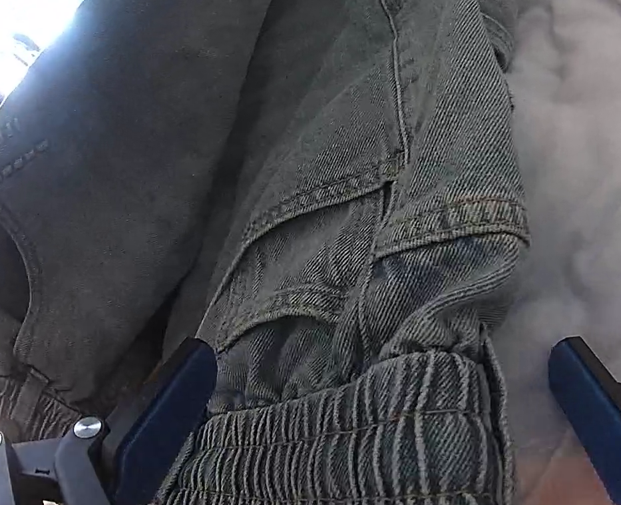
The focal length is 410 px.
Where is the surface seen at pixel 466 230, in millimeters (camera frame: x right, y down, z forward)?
(41, -6, 103)

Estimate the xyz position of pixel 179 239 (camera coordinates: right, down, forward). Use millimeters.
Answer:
(-74, -6, 220)

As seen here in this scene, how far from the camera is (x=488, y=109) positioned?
116 mm

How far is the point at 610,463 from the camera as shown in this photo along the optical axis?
0.202ft

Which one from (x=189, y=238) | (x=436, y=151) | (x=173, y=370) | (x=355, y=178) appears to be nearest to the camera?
(x=173, y=370)

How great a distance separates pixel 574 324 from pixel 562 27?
0.15 m

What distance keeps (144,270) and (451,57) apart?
0.18m

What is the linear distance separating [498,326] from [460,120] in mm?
67

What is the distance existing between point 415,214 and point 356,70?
0.11 meters

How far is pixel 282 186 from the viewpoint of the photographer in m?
0.18

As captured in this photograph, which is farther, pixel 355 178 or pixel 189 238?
pixel 189 238

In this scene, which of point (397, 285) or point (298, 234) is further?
point (298, 234)

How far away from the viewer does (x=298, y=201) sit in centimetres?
16.7

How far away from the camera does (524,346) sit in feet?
0.36

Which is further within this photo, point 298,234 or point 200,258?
point 200,258

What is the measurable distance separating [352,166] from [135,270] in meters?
0.13

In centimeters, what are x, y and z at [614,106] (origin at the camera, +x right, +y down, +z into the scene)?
(12.0, -5.7, 12.2)

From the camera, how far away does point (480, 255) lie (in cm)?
10.2

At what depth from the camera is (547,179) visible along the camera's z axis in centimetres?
12.8

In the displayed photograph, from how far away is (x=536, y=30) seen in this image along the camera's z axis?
16.3cm

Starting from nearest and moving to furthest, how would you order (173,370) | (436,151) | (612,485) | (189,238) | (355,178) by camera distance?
(612,485) < (173,370) < (436,151) < (355,178) < (189,238)

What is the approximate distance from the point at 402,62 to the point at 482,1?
0.204 ft

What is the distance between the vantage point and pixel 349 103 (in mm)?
173
